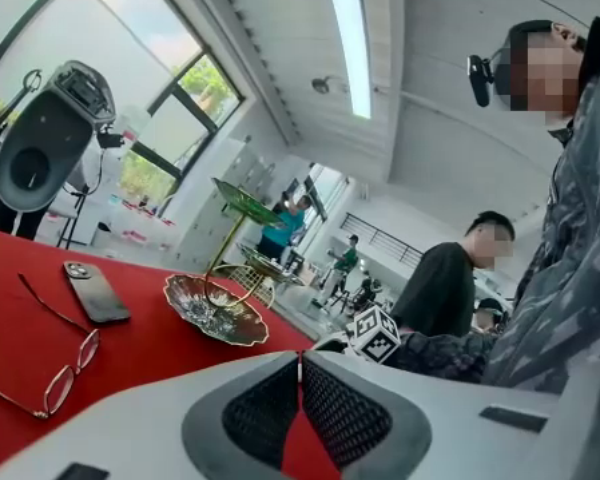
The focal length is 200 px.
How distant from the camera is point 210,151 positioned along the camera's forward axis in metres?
2.601

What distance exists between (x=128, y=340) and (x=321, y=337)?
2.881 meters

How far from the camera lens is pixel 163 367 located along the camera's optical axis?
0.749 feet

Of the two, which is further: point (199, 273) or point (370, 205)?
point (370, 205)

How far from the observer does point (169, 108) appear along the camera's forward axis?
2038mm

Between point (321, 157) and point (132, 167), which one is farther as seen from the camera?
point (321, 157)

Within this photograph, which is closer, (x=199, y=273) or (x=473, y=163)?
(x=473, y=163)

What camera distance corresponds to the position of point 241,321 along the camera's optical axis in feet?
1.498

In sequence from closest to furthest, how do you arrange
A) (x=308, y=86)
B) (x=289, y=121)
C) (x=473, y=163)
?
1. (x=473, y=163)
2. (x=308, y=86)
3. (x=289, y=121)

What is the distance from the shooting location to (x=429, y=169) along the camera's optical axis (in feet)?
7.861

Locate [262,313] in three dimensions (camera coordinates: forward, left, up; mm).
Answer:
(683, 133, -261)

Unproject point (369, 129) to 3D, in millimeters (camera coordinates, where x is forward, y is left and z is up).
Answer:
(2483, -936, 1514)

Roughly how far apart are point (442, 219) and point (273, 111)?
3.078 m

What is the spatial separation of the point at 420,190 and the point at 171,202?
367.3cm

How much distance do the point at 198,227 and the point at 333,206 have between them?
10.904 feet

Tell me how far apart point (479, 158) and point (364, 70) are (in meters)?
1.562

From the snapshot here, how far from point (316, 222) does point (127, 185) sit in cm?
380.2

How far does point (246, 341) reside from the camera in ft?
1.211

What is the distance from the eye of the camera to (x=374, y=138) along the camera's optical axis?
101.69 inches

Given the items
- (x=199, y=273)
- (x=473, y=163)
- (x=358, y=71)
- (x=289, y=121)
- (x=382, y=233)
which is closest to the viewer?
(x=358, y=71)

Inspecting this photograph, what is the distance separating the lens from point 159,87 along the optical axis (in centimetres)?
178.6

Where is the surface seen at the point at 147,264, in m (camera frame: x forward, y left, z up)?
(1.977, 1.736, -0.260)

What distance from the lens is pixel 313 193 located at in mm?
4678
